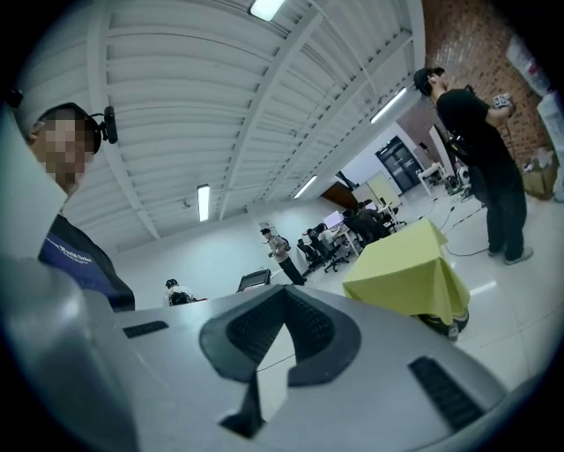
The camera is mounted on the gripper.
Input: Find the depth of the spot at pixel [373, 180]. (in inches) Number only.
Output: 213.3
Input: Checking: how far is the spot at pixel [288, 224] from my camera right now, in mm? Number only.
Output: 4766
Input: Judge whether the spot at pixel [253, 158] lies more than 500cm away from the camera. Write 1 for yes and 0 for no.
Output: 0
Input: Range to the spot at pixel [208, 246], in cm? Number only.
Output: 321.3
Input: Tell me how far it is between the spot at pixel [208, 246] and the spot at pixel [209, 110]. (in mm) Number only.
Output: 3052
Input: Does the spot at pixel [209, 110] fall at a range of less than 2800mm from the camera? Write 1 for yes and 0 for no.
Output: 1
